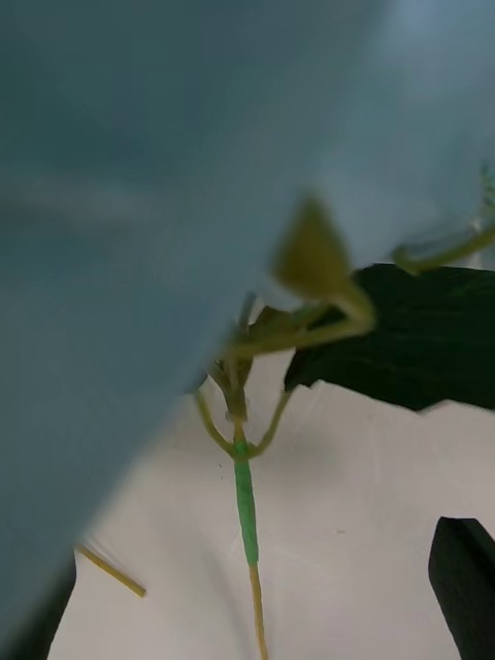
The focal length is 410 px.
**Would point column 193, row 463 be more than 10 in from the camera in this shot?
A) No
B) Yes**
A

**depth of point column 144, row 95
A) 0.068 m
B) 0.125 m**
B

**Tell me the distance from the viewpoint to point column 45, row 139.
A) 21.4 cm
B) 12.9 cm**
B

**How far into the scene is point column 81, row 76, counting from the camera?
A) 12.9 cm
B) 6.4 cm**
A

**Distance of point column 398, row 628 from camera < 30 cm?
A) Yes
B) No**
A

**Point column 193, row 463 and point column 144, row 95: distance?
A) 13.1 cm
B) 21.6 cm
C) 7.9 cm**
A

